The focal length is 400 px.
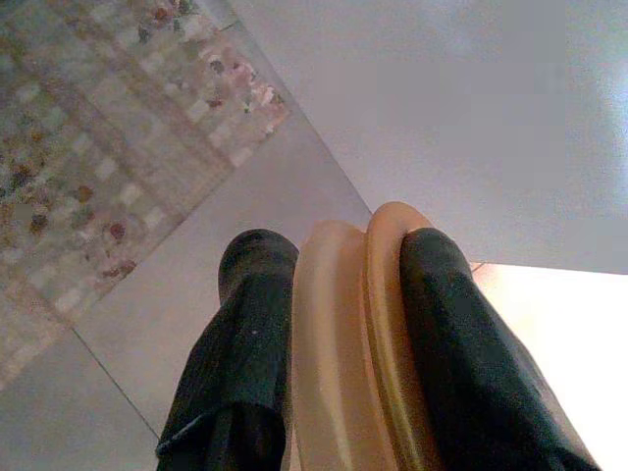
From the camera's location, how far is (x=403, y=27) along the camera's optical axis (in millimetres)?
304

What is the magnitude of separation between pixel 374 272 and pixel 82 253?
0.656 meters

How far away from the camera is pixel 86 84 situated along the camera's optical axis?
60.5 centimetres

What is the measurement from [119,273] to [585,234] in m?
0.609

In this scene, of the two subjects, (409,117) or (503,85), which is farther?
(409,117)

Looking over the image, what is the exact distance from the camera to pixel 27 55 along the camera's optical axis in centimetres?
59.0

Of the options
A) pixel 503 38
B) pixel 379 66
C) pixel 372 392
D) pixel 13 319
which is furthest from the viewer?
pixel 13 319

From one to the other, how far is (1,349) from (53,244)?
0.572 feet

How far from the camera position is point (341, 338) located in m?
0.068

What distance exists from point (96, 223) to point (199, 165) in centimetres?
18.0

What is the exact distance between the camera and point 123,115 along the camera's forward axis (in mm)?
615

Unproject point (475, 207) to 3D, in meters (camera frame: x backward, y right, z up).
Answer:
(-0.385, 0.151, 0.026)

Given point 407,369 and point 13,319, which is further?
point 13,319

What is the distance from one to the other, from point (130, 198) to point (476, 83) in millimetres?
532

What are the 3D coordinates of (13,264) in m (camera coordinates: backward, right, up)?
(-0.597, -0.457, -0.044)

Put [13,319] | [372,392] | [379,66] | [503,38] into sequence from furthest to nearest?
[13,319], [379,66], [503,38], [372,392]

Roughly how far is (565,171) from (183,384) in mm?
277

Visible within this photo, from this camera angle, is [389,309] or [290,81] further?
[290,81]

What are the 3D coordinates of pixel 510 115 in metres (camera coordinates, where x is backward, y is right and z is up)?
(-0.268, 0.129, 0.080)

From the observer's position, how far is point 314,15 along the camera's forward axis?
40.9 cm

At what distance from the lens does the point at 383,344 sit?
6.6 centimetres

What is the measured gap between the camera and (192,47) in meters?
0.627

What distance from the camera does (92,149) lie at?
610 mm
